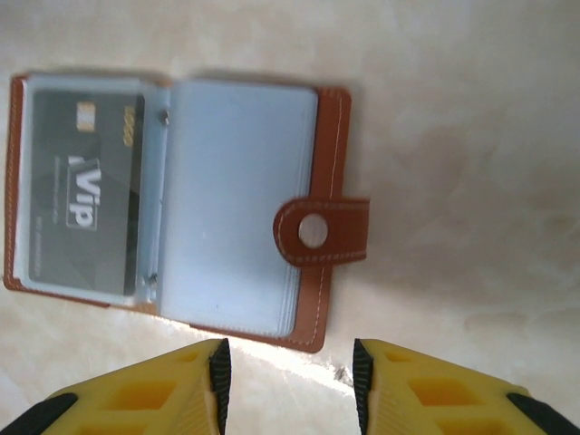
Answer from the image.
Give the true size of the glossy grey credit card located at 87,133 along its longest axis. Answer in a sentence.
In real life, the glossy grey credit card located at 87,133 is about 8.5 centimetres long.
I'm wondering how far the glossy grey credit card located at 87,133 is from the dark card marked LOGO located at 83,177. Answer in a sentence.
A string stretched from the dark card marked LOGO located at 83,177 to the glossy grey credit card located at 87,133 would measure 1.9 centimetres.
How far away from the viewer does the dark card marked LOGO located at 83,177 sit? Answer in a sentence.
The dark card marked LOGO located at 83,177 sits 15.3 centimetres from the camera.
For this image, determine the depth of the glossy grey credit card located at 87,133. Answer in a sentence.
The distance from the camera to the glossy grey credit card located at 87,133 is 15.1 centimetres.
